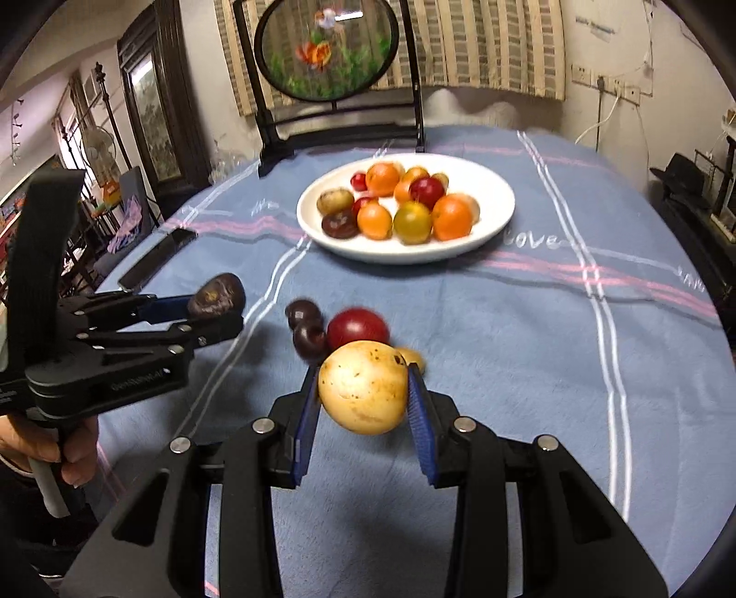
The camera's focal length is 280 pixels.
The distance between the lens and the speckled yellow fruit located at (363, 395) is 9cm.
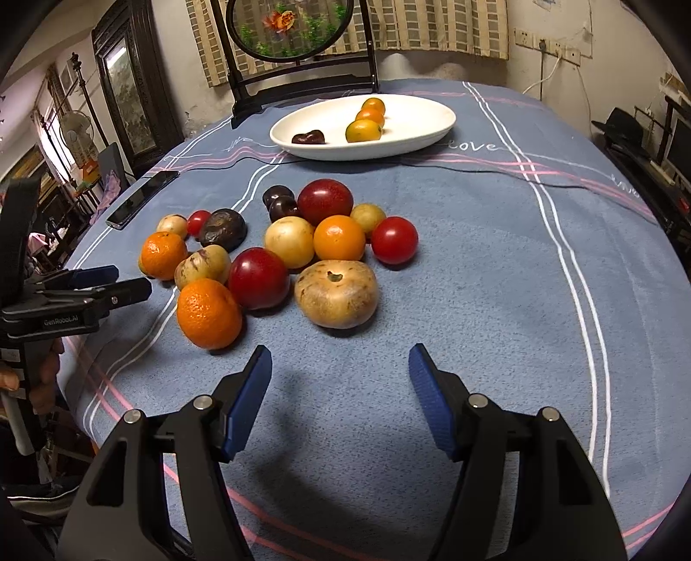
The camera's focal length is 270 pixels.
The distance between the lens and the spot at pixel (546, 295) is 14cm.
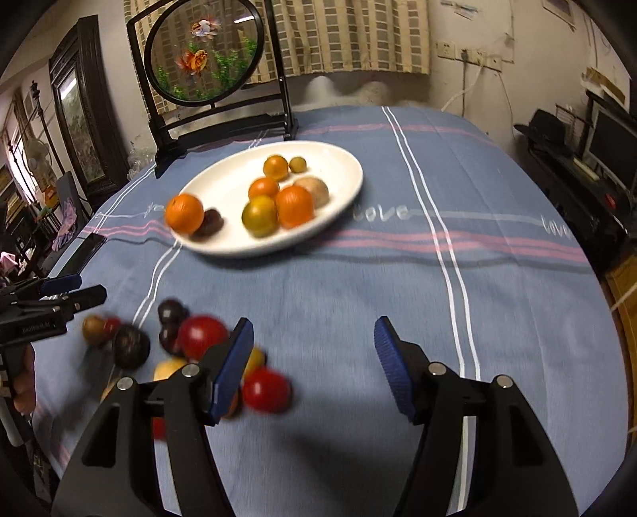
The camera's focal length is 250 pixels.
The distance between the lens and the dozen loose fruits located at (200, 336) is 15cm.
